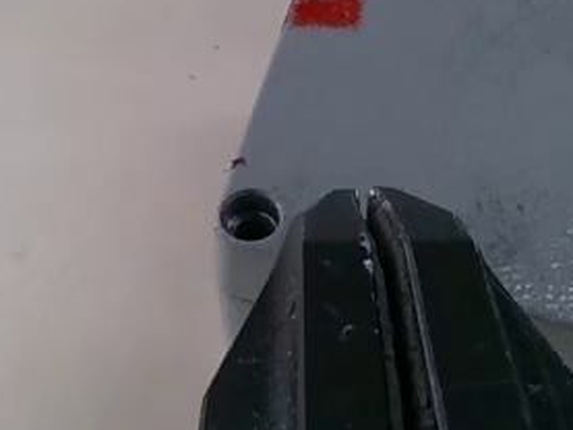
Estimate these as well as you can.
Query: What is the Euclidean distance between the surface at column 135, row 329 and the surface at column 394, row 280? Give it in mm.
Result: 85 mm
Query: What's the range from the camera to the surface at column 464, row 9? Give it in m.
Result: 0.130 m
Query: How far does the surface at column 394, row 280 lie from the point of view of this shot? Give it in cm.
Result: 8.5 cm
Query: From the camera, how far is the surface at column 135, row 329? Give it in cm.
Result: 15.9 cm
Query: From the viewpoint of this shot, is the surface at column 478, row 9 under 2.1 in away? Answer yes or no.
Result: no
